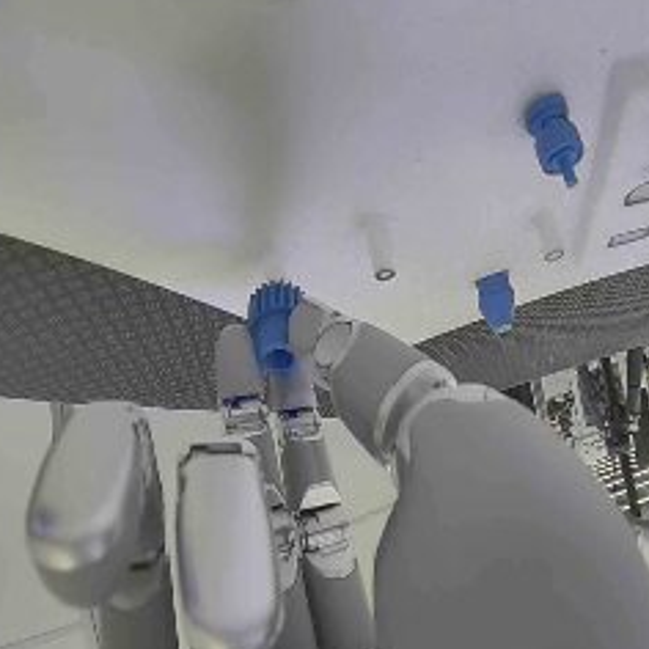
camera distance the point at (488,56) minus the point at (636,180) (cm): -3.4
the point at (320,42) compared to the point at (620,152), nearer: point at (320,42)
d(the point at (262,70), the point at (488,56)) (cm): 5.4
